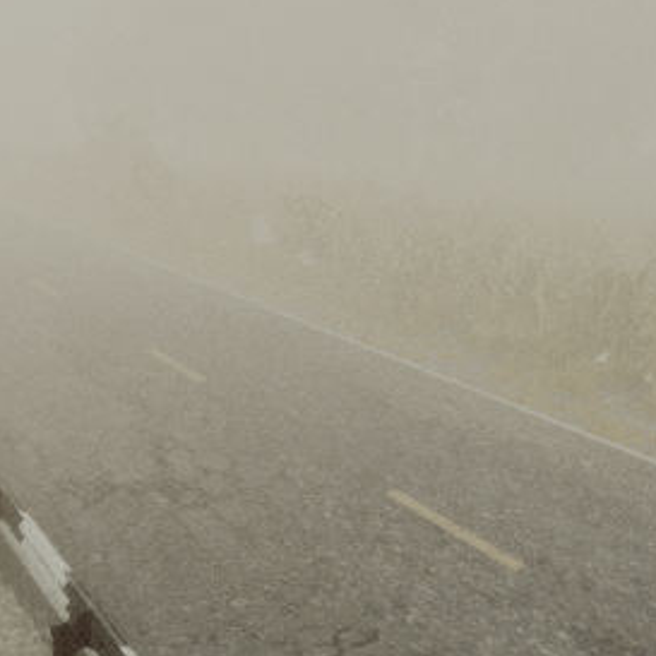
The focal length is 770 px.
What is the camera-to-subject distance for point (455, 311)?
55.4ft

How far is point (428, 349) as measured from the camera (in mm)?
14815

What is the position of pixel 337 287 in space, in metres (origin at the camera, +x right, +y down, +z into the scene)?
(0.22, -1.10, 19.36)

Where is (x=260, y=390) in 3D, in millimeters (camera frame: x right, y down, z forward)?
(-1021, 892, 11572)

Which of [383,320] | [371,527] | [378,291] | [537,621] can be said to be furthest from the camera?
[378,291]

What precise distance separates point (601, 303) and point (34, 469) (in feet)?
33.5

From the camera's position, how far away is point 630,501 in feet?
29.7

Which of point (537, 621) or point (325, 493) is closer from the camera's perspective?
point (537, 621)

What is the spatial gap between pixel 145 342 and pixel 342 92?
3111cm

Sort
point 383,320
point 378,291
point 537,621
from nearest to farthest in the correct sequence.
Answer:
1. point 537,621
2. point 383,320
3. point 378,291

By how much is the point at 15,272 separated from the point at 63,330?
4.97m

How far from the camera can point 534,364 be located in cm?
1413

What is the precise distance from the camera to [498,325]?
15522 millimetres

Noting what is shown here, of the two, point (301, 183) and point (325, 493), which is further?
point (301, 183)

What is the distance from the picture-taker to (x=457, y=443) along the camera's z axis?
10.2m

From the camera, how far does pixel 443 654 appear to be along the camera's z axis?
20.9 ft

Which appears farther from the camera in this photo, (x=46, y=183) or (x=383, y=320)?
(x=46, y=183)

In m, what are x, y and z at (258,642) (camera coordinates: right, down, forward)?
(-0.58, 2.54, 6.44)
